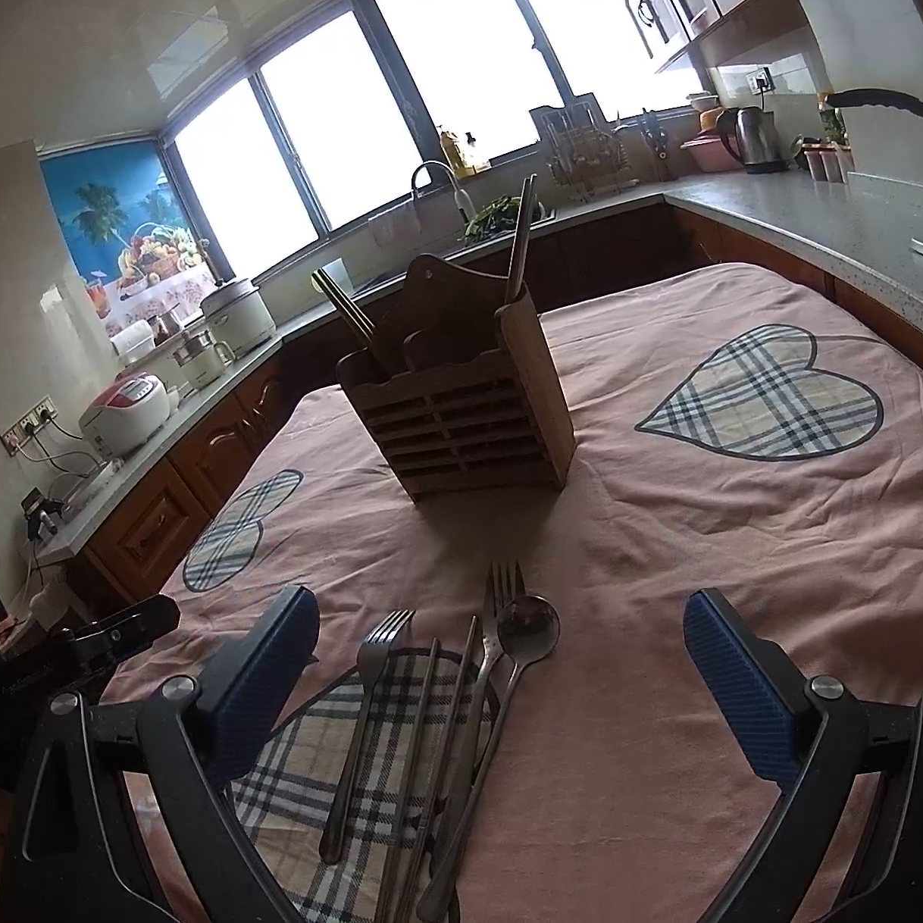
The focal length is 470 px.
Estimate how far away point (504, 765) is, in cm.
18.7
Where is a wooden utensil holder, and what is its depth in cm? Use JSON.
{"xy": [486, 421], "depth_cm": 33.0}
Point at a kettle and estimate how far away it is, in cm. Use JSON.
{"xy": [747, 131], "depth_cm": 101.9}
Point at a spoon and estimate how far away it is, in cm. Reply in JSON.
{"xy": [528, 624], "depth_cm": 23.6}
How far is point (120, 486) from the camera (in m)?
0.876
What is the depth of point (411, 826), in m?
0.171
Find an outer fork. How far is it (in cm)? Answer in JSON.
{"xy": [377, 644], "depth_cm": 26.7}
